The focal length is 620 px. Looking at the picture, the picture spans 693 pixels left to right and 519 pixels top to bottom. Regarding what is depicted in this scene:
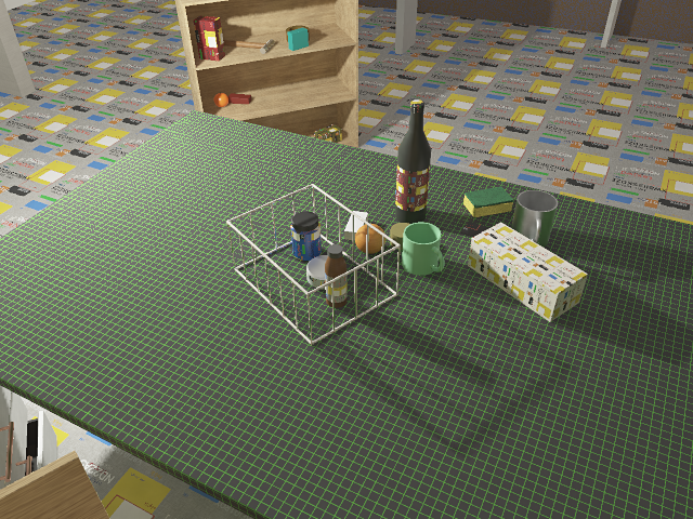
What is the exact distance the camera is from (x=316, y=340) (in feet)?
3.973

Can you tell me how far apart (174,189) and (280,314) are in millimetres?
586

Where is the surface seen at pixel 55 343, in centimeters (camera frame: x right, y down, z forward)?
(-58.4, 16.8, 121.9)

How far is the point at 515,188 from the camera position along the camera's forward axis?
1.628m

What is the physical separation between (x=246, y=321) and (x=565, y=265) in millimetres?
659

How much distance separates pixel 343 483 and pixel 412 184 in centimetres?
71.9

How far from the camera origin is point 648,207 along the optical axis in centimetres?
267.2

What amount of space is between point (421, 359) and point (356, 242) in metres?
0.344

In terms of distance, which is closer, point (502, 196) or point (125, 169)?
point (502, 196)

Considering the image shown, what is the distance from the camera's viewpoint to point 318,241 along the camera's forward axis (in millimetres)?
1388

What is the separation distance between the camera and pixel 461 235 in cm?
147.7

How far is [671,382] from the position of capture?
1132mm

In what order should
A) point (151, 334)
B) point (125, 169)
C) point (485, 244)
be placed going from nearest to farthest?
1. point (151, 334)
2. point (485, 244)
3. point (125, 169)

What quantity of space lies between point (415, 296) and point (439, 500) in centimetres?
46.0

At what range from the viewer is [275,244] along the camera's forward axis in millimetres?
1428

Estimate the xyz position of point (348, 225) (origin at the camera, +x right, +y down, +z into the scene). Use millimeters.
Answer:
(4, -81, 1470)

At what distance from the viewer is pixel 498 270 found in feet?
4.305

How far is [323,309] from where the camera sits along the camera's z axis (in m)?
1.286

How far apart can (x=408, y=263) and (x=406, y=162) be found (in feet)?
0.767

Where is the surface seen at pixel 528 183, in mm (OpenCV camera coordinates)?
(827, -346, 2831)

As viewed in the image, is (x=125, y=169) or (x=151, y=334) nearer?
(x=151, y=334)

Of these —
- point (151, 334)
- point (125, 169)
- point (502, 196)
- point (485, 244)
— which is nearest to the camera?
point (151, 334)
